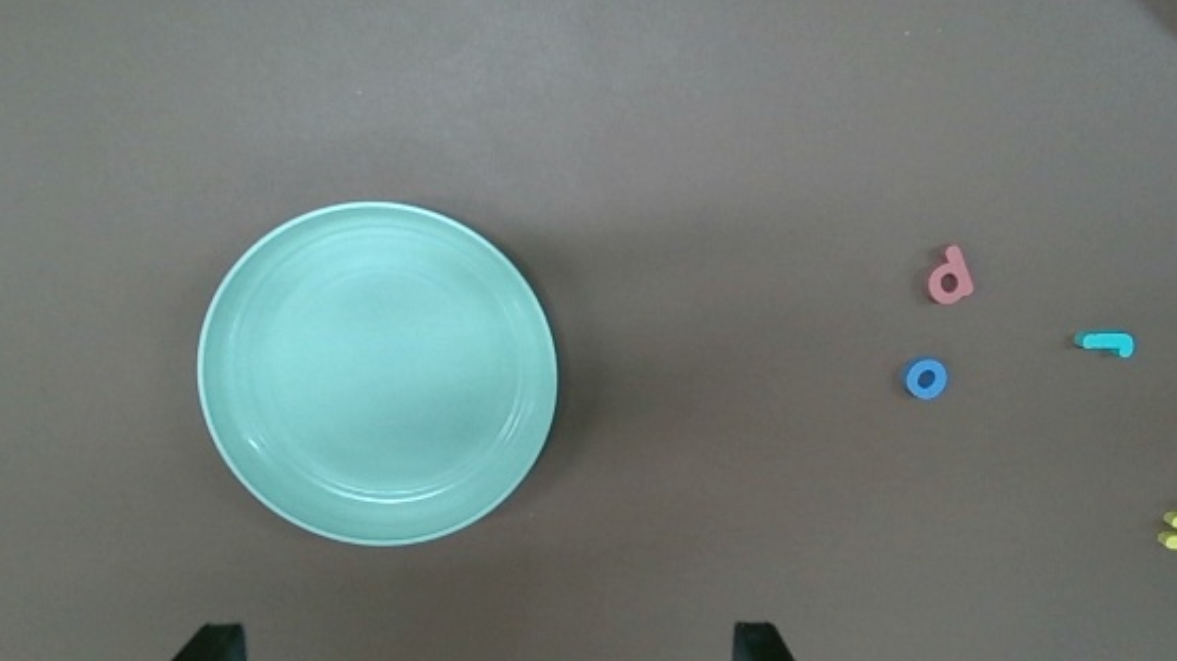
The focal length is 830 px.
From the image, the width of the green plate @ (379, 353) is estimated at 198 mm.
